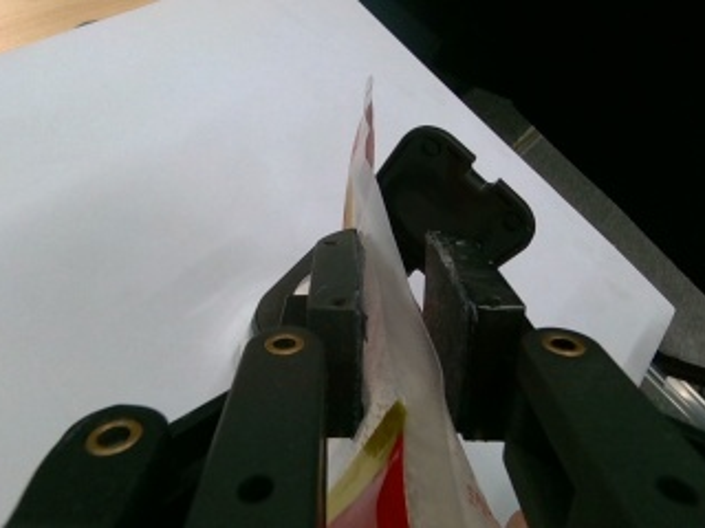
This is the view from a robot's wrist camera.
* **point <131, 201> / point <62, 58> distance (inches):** 4.9
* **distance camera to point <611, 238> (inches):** 55.5
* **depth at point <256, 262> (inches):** 12.8
